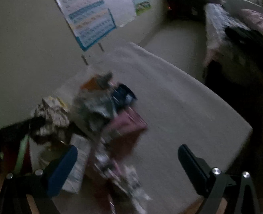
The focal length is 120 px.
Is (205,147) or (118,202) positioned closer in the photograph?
(118,202)

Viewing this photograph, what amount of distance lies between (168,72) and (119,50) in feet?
0.791

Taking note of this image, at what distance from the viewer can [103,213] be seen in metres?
0.161

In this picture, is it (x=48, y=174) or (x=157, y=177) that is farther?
(x=157, y=177)

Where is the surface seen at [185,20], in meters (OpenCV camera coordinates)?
(1.006, -1.600, 1.703)

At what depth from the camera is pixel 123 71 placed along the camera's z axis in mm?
381

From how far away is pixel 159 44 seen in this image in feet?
4.187

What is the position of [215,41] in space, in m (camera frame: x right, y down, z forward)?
(0.327, -0.256, 0.345)

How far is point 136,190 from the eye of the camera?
0.164m

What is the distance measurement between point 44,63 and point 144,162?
2.216 ft

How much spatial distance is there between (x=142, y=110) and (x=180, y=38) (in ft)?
4.826

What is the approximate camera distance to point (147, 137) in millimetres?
240

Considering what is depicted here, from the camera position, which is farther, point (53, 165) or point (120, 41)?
point (120, 41)

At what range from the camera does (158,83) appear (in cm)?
31.7

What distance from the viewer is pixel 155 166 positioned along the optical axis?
7.98 inches

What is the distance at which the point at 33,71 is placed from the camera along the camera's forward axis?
470 mm

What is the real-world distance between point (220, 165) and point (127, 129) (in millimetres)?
192
